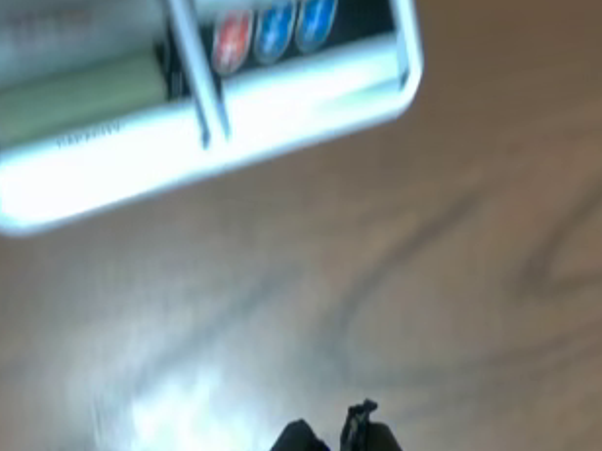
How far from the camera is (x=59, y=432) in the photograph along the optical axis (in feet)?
0.740

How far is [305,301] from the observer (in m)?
0.241

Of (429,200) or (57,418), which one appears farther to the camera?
(429,200)

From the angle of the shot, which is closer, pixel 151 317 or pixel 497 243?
pixel 151 317

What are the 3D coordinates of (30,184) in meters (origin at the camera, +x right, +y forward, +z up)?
(-0.081, 0.195, 0.012)

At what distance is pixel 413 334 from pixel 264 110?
0.110 m

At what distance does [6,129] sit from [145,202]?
0.161 ft

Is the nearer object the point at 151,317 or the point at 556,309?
the point at 151,317

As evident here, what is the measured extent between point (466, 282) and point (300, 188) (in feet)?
0.267

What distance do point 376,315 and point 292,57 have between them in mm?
105

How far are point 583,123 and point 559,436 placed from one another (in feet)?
0.468

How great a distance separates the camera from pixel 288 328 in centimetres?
24.1

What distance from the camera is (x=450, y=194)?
0.249 metres

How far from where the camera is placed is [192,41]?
7.76 inches

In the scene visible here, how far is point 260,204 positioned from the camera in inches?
9.08

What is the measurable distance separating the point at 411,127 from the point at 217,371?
0.117 metres

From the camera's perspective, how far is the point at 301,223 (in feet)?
0.773

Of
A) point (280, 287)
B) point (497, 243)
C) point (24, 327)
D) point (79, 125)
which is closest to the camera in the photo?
point (79, 125)

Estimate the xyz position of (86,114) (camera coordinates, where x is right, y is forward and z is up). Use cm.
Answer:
(-6.3, 19.4, 3.3)

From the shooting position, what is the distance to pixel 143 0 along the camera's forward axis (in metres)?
0.190

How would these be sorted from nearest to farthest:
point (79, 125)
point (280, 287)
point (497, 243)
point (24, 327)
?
1. point (79, 125)
2. point (24, 327)
3. point (280, 287)
4. point (497, 243)

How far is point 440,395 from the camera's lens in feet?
0.865

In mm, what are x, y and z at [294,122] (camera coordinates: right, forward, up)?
(-2, 214, 34)
